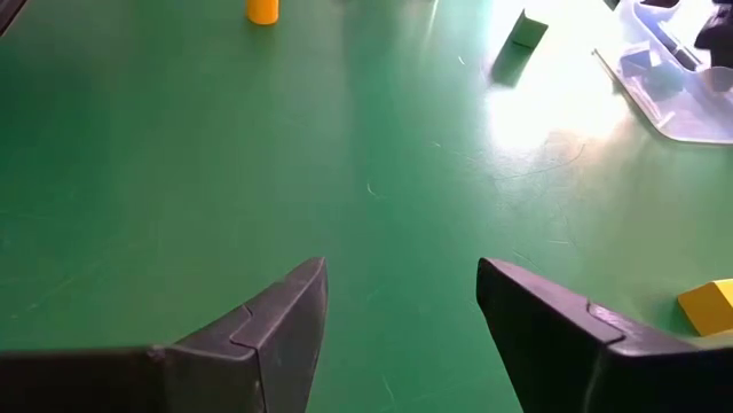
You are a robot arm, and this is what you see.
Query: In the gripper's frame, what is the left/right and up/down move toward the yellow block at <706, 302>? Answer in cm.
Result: Right by 22 cm, down by 10 cm
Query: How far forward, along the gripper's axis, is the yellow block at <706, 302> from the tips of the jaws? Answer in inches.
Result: About 5 in
